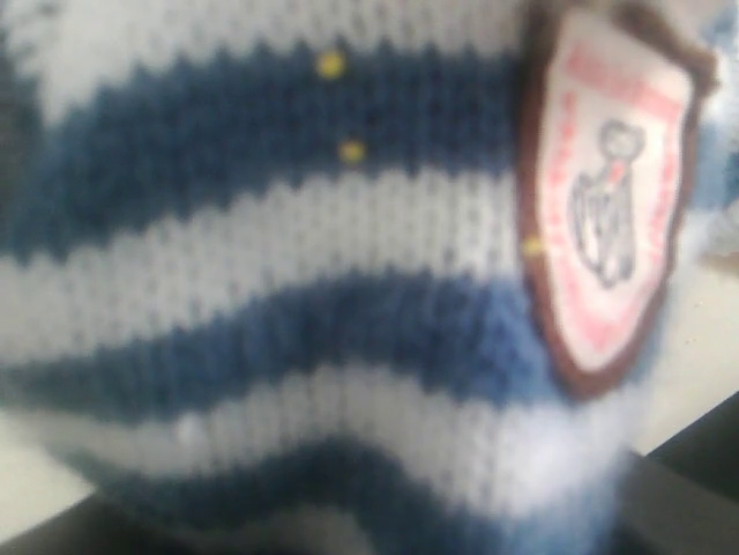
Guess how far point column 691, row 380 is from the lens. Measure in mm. Somewhere near 295 mm.
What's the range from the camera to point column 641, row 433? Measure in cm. Somewhere near 30.1 cm.
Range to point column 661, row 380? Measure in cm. Maybe 29.3 cm.
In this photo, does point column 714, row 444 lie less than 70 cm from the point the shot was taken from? Yes.
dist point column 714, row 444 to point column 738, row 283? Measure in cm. ~9.8 cm
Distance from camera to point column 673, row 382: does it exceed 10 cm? Yes.
